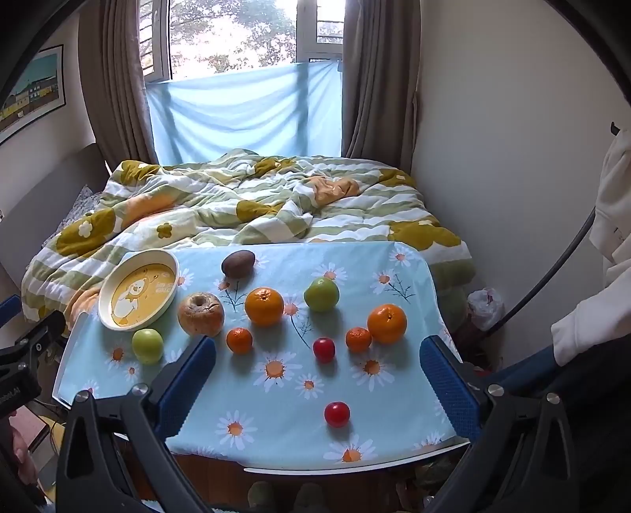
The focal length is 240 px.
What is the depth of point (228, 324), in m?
0.363
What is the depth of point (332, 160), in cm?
127.7
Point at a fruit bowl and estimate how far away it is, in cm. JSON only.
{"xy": [139, 289], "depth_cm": 39.4}
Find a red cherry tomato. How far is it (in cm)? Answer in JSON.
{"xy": [336, 412], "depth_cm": 25.0}
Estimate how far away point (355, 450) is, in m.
0.231
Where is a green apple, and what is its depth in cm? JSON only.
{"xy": [320, 296], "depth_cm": 35.6}
